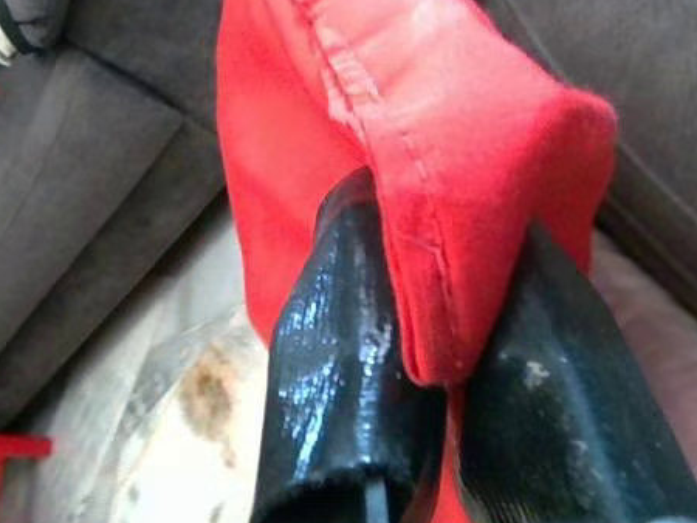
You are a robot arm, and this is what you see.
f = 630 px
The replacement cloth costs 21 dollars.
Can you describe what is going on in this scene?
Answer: Two dark, shiny gripper fingers are pinching a piece of bright red cloth with visible stitching. Behind it are dark grey upholstered surfaces that look like a sofa, and a pale floor area with a brown patch shows at the lower left.
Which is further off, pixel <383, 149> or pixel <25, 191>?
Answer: pixel <25, 191>
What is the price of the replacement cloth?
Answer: 21 dollars
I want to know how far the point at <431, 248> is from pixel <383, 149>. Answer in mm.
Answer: 13 mm
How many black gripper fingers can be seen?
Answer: Two black gripper fingers can be seen.
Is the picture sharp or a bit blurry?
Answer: The picture is a bit soft and blurry, with washed-out bright spots.
